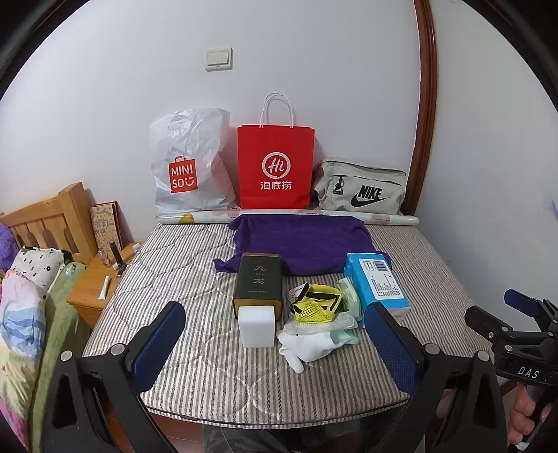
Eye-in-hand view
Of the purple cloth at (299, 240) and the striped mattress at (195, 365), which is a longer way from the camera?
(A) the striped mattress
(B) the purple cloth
B
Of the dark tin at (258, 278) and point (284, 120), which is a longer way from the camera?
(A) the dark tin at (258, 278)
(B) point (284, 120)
B
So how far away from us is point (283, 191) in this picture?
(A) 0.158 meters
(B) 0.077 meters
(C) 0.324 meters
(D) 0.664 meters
D
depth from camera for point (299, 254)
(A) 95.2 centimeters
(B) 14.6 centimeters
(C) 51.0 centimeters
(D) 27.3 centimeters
C
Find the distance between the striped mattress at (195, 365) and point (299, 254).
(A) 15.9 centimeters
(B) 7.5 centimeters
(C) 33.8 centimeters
C
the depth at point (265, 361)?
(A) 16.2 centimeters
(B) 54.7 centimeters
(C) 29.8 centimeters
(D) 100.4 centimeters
C
